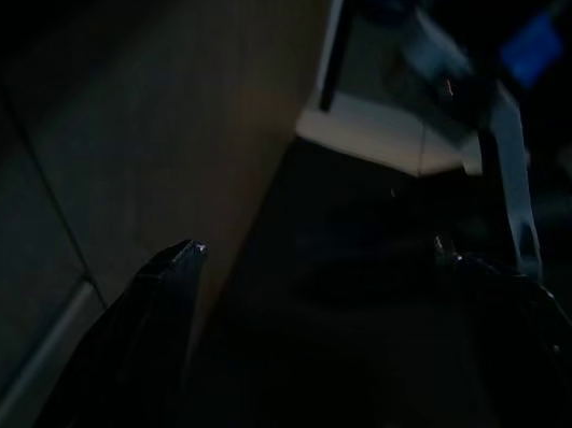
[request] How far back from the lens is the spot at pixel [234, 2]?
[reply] 17.2 in
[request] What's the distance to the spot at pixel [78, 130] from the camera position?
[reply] 10.1 in
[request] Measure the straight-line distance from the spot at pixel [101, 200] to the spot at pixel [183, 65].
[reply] 5.5 in
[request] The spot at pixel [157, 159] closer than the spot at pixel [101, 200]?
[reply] no
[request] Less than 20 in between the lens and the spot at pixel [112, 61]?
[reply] yes
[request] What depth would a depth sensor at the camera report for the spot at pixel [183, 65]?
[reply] 14.5 in
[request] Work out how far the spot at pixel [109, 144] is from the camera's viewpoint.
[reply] 11.6 in
